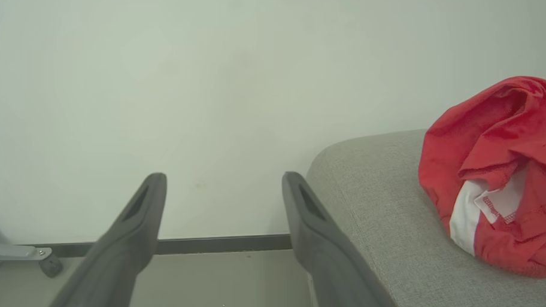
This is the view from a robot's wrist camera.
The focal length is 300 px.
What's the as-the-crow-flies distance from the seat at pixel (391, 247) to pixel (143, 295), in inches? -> 23.0 in
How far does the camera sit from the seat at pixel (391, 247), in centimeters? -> 31.2 cm
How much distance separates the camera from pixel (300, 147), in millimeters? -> 642 mm
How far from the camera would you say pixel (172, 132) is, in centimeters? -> 61.7 cm
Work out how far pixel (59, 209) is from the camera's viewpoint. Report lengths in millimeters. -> 688 mm
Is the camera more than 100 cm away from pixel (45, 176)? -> no
